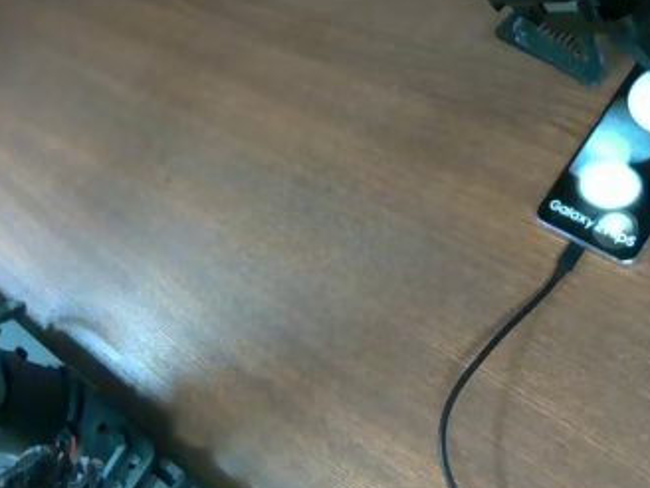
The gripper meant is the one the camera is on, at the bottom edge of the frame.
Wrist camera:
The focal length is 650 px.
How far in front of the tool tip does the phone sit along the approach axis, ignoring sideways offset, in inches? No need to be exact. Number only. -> 13
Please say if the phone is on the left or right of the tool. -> right
